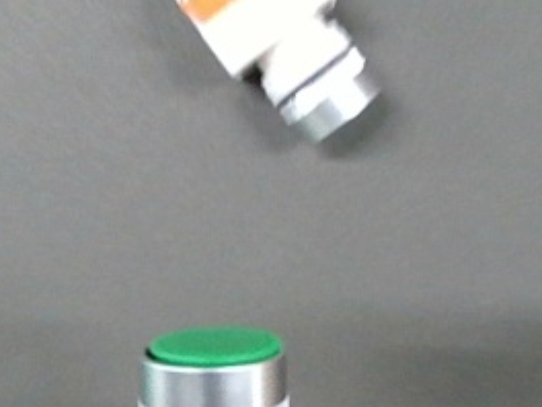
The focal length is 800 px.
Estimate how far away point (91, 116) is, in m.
0.247
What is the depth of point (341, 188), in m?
0.249
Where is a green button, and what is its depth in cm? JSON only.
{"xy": [196, 346], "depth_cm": 15.0}
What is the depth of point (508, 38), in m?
0.237
